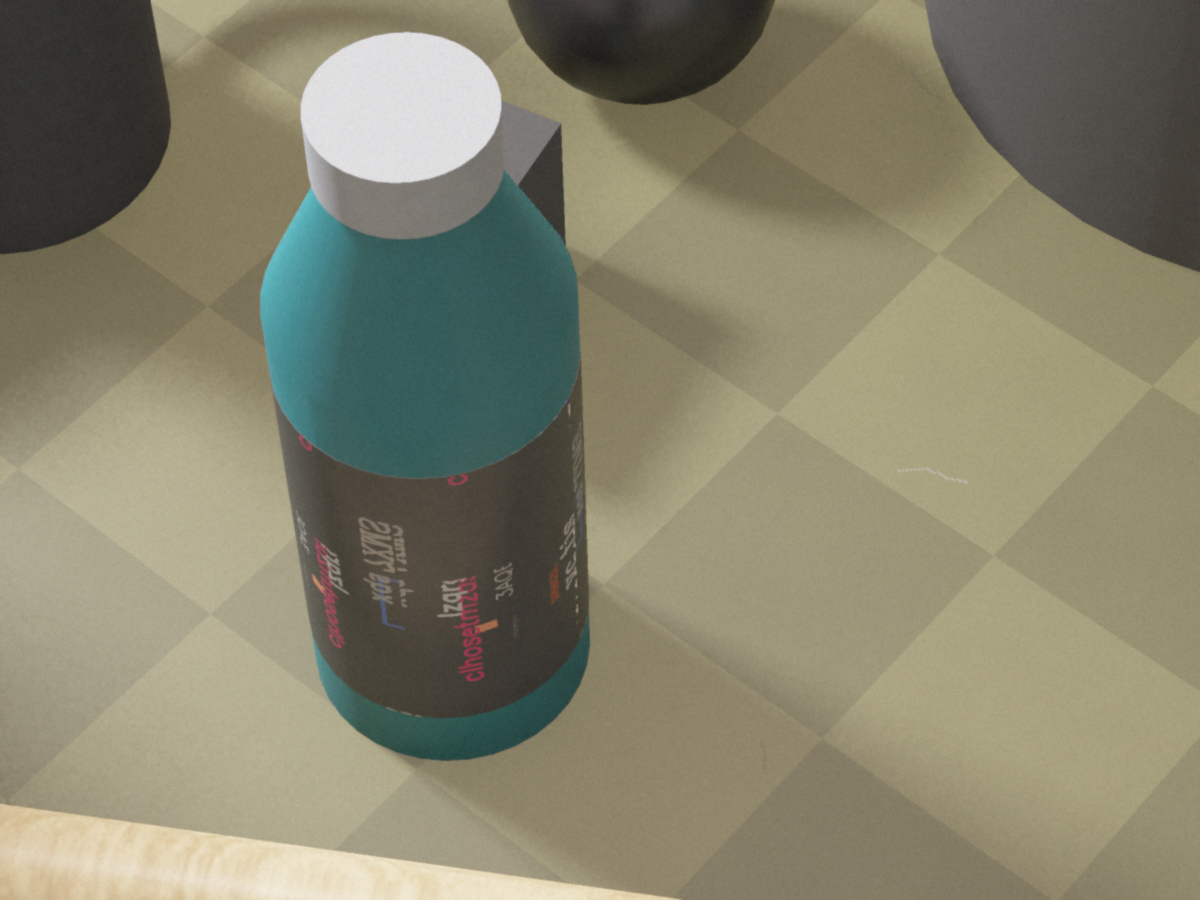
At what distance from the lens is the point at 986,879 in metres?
0.578

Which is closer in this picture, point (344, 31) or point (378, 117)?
point (378, 117)

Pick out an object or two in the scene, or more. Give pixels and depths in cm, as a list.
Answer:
- bottle (429, 409): 51.0 cm

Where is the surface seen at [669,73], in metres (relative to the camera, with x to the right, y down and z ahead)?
(0.014, -0.076, 0.657)

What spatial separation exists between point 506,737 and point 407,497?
3.15 inches

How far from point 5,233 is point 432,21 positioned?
4.15 inches

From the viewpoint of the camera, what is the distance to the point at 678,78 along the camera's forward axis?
2.162 ft

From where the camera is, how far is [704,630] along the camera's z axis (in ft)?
2.001

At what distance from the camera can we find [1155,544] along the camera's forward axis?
62.0cm

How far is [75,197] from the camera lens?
659mm

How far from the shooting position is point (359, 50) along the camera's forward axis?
496 millimetres

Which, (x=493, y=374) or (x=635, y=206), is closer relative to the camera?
(x=493, y=374)

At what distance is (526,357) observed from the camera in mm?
513

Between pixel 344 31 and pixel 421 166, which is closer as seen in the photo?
pixel 421 166

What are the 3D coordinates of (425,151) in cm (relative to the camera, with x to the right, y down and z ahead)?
(-2.6, -4.4, 48.4)

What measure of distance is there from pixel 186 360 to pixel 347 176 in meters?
0.174

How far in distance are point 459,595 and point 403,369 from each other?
2.30 inches

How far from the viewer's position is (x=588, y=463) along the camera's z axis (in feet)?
2.076
